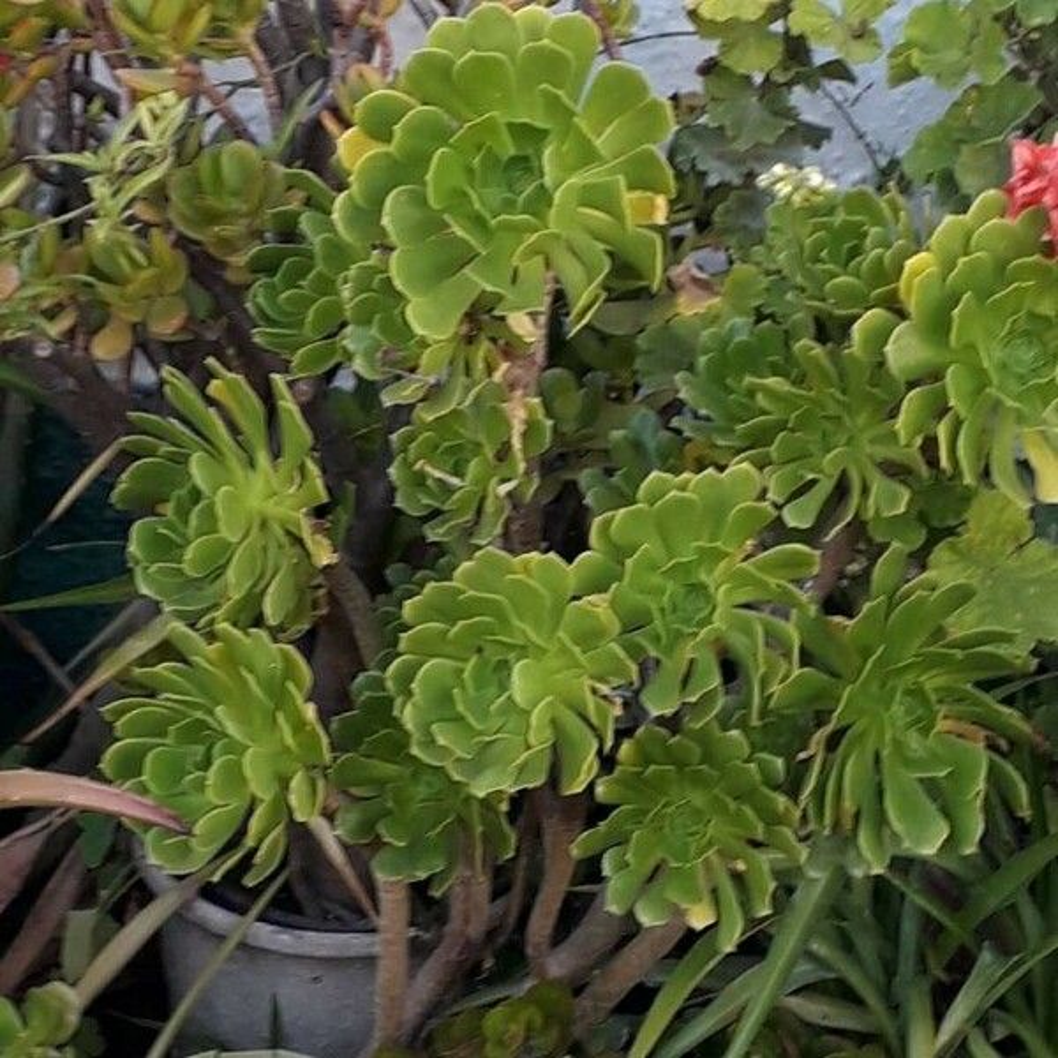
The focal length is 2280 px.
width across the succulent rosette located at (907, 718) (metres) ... 0.2
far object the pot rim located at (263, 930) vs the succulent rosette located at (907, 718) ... pot rim
